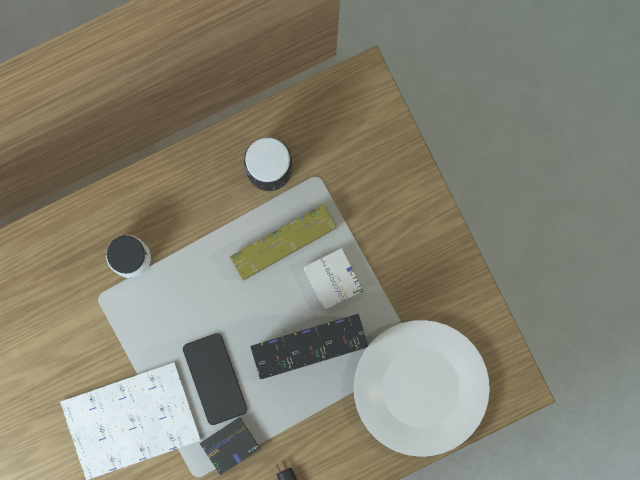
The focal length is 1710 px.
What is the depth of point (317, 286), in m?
3.120
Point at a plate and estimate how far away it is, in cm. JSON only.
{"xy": [421, 388], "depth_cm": 312.7}
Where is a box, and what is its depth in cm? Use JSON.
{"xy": [309, 346], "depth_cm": 297.5}
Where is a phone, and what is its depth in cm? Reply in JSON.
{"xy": [214, 379], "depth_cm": 312.3}
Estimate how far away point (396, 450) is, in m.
3.099
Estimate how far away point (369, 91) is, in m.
3.181
